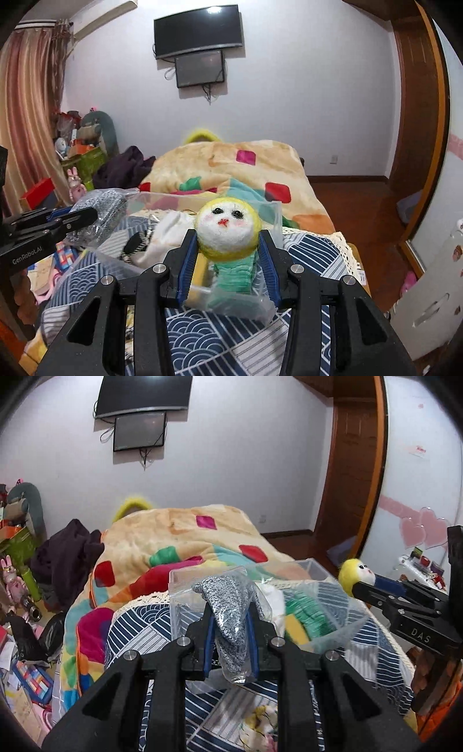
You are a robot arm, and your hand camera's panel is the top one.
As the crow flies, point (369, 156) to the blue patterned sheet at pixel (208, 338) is 2.13 m.
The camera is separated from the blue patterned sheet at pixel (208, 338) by 0.16 m.
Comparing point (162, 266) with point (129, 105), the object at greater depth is point (129, 105).
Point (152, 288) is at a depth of 0.06 m.
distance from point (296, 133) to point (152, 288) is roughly 1.64 m
